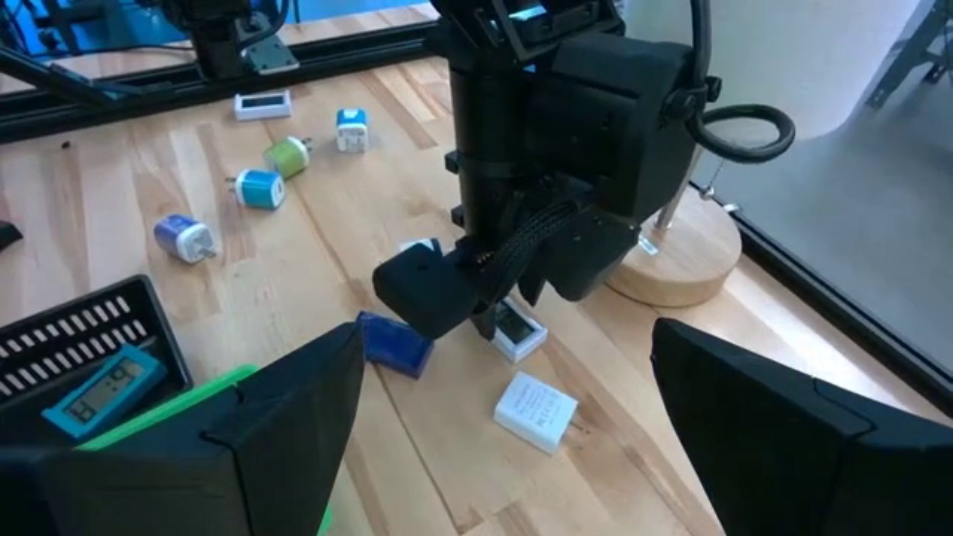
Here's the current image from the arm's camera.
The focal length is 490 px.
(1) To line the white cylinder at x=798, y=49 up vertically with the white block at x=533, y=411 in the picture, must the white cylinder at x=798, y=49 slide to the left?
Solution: Yes.
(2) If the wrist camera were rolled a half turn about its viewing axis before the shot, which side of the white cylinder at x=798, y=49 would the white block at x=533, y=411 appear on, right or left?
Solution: Right.
